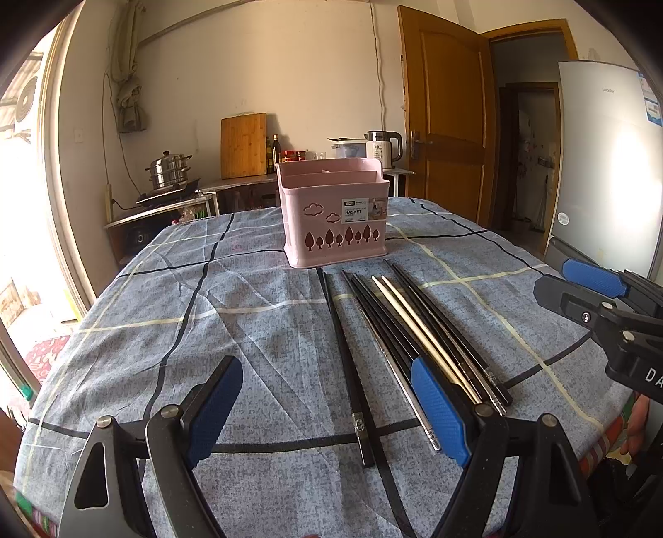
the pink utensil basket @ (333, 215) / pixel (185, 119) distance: 172.3 centimetres
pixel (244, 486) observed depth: 11.1 centimetres
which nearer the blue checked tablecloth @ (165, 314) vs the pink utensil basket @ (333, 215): the blue checked tablecloth
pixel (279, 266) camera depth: 35.3 centimetres
